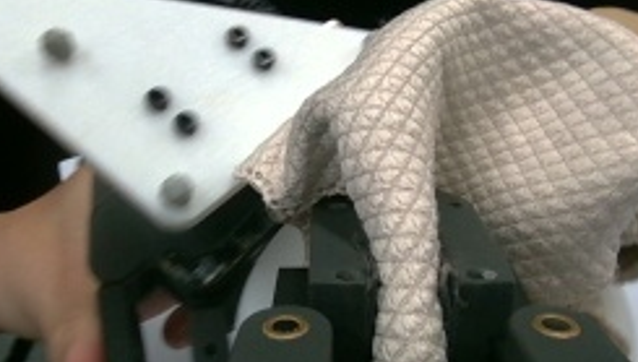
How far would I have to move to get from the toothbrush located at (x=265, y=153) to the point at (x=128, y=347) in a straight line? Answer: Can't see any toothbrush.
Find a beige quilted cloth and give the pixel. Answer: (x=496, y=157)
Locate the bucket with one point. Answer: No bucket visible.
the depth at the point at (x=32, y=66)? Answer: Roughly 10.2 centimetres.
